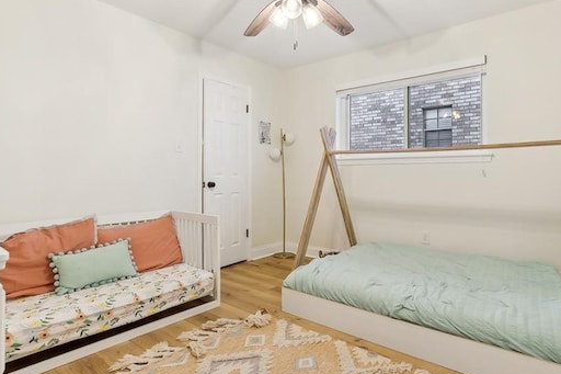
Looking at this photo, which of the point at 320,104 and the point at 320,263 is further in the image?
the point at 320,104

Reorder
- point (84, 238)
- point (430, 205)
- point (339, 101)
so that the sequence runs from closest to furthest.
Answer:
point (84, 238) < point (430, 205) < point (339, 101)

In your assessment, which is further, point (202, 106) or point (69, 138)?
point (202, 106)

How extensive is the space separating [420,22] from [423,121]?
3.14 feet

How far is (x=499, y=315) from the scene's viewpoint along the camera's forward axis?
5.25 feet

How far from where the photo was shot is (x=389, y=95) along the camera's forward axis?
3.54 m

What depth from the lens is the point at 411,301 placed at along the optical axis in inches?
73.7

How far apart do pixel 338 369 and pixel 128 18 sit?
320 centimetres

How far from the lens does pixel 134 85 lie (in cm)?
299

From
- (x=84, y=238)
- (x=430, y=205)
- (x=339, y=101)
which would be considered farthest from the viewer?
(x=339, y=101)

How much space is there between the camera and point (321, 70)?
4.02 metres

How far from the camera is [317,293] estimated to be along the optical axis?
90.6 inches

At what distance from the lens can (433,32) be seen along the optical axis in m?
3.08

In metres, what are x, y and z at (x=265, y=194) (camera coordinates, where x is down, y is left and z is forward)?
(0.10, 0.18, 4.24)

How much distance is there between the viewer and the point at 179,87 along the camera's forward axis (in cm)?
331

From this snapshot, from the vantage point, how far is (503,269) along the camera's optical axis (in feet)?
7.59

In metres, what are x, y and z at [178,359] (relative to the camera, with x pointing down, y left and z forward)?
(0.99, 0.58, 1.93)

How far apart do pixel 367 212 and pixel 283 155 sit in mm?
1436

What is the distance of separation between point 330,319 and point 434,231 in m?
1.58

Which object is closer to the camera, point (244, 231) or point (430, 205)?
point (430, 205)

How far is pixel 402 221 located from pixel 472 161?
91 cm

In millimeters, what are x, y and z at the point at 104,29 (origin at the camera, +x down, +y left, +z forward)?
(-1316, 1449, 2800)

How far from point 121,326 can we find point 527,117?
355 centimetres
